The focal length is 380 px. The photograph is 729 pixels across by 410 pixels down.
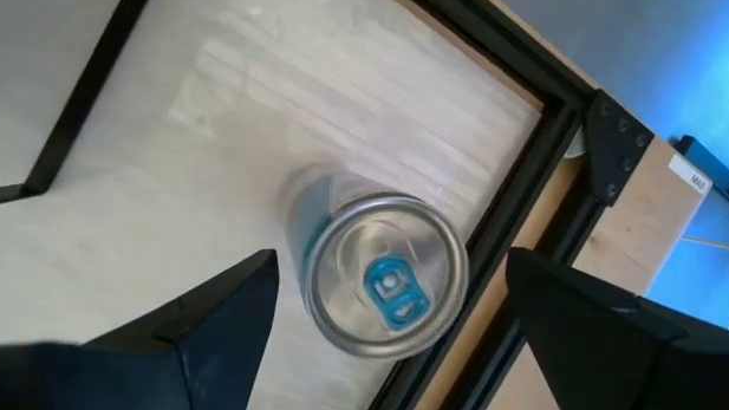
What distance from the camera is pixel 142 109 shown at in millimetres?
208

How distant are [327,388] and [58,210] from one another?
0.20 m

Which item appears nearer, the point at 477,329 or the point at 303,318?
the point at 303,318

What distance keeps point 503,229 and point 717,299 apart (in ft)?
6.07

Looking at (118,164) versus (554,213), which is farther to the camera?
(554,213)

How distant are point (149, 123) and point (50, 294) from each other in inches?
4.37

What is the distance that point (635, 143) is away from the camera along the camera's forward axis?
26.5 cm

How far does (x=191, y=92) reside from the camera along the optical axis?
0.21m

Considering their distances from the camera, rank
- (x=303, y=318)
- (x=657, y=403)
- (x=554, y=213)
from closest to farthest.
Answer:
(x=657, y=403)
(x=303, y=318)
(x=554, y=213)

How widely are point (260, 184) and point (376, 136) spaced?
3.03 inches

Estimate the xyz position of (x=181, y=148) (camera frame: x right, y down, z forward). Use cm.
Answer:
(-10.3, -3.2, 21.6)

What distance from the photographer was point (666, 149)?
0.29 metres

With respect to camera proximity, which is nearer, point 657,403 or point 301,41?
point 657,403

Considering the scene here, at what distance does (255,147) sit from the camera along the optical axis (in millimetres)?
226

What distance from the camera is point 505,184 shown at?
0.27m

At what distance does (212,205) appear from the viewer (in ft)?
0.74

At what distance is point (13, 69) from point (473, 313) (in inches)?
11.90

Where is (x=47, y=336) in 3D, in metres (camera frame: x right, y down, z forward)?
(-0.180, 0.074, 0.214)

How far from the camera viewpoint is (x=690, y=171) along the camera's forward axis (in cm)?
30.7

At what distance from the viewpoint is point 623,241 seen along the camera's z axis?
0.29 m

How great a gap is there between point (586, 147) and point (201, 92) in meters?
0.25

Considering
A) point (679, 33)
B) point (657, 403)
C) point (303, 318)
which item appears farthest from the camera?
point (679, 33)

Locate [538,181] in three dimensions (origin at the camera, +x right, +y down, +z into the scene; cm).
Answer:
(11.9, -1.6, 26.3)
